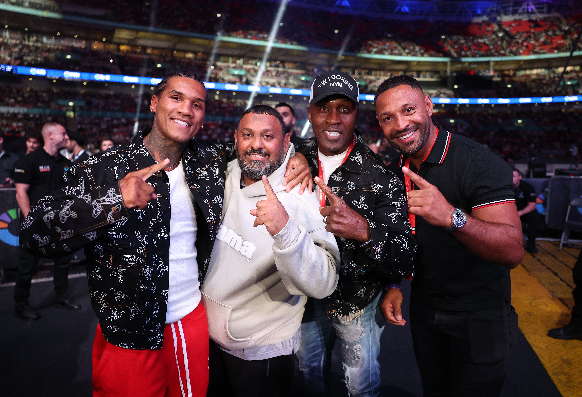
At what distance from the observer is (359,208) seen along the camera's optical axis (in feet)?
5.41

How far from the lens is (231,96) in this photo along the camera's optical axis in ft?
64.6

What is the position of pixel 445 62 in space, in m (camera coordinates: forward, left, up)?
(22.44, -10.18, 8.94)

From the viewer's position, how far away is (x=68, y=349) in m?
2.96

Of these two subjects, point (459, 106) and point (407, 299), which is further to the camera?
point (459, 106)

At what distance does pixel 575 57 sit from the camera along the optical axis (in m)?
19.8

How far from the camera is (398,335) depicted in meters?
3.27

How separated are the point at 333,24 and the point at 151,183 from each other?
928 inches

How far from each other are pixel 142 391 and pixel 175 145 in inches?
42.6

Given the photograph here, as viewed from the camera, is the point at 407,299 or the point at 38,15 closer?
the point at 407,299

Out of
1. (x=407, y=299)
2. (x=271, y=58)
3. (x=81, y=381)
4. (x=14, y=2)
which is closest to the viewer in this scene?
(x=81, y=381)

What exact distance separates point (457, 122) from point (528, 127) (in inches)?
148

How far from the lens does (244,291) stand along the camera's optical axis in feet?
5.11

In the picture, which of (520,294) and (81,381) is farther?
(520,294)

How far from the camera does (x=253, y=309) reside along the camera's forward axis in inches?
61.5

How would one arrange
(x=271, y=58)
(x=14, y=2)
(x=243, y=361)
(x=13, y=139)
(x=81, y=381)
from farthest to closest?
(x=271, y=58) → (x=14, y=2) → (x=13, y=139) → (x=81, y=381) → (x=243, y=361)

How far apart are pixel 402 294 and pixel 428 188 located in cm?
90

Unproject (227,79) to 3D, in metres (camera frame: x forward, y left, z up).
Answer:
(19.48, 3.64, 6.79)

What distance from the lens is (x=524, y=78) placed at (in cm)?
2142

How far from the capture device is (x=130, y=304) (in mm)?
1373

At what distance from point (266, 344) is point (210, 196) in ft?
2.37

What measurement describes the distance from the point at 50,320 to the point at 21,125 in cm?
1457

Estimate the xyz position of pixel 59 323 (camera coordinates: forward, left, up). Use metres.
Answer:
(3.42, 2.33, -1.25)
